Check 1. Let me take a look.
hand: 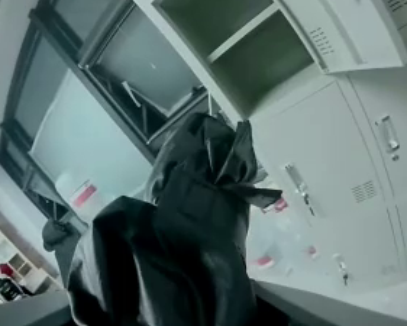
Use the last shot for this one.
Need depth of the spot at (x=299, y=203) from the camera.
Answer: 68.2 centimetres
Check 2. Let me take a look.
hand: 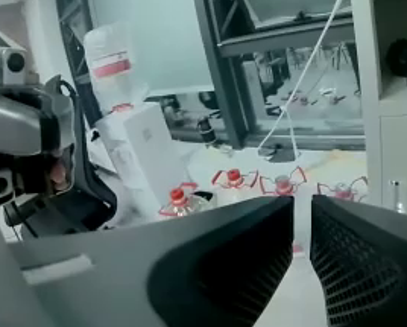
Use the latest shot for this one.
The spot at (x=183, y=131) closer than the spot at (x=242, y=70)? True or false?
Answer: false
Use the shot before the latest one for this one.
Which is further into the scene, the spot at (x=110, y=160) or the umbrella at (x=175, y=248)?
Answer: the spot at (x=110, y=160)
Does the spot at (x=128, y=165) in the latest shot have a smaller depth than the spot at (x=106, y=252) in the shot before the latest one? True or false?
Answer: false
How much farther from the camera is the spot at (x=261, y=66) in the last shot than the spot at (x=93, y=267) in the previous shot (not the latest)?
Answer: 129.8 centimetres
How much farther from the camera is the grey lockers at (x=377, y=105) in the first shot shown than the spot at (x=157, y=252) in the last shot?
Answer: 40.7 centimetres
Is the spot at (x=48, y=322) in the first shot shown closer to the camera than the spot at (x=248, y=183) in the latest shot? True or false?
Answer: true
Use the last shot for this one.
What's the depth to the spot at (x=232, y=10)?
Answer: 126.7 centimetres
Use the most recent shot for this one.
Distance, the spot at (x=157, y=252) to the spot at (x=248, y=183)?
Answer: 107.3 centimetres
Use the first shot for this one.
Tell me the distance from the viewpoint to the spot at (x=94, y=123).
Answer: 184.1 centimetres
